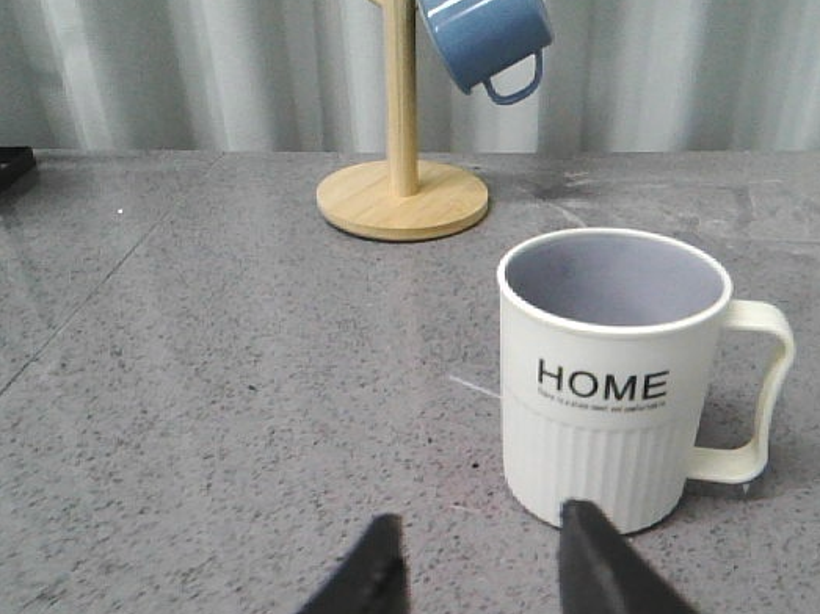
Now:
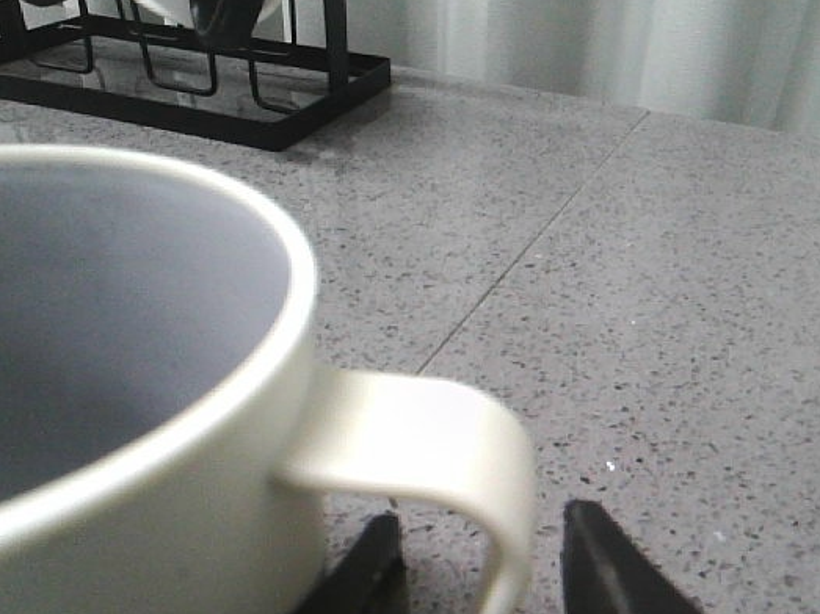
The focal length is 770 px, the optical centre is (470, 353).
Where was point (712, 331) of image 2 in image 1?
[236, 266]
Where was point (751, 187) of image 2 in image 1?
[279, 189]
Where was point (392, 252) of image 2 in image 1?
[50, 265]
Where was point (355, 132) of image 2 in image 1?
[14, 201]
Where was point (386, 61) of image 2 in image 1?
[28, 149]
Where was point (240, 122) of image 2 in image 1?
out of view
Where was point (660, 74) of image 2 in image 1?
[231, 125]
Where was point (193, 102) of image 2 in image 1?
out of view
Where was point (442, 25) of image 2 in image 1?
[69, 114]
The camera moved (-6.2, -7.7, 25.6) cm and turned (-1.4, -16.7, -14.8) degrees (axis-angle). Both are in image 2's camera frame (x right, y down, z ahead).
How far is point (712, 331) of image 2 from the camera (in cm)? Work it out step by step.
In image 1: (236, 266)
Lens distortion: small
Corrected for the turn = (236, 266) rotated by (1.4, 16.7, 14.8) degrees = (495, 224)
Shift in x = 495 - 712 = -217 px
Pixels from centre = 495 - 470 = 25 px
Depth = (focal length * move right - pixels from centre * move ahead) / shift = (770 * (-6.2) - 25 * 25.6) / (-217) = (-4774 - 640) / (-217) = -5414 / (-217) = 24.9 cm
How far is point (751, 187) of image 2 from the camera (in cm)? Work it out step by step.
In image 1: (279, 189)
Lens distortion: small
Corrected for the turn = (279, 189) rotated by (1.4, 16.7, 14.8) degrees = (554, 159)
Shift in x = 554 - 751 = -197 px
Pixels from centre = 554 - 470 = 84 px
Depth = (focal length * move right - pixels from centre * move ahead) / shift = (770 * (-6.2) - 84 * 25.6) / (-197) = (-4774 - 2150.4) / (-197) = -6924.4 / (-197) = 35.1 cm
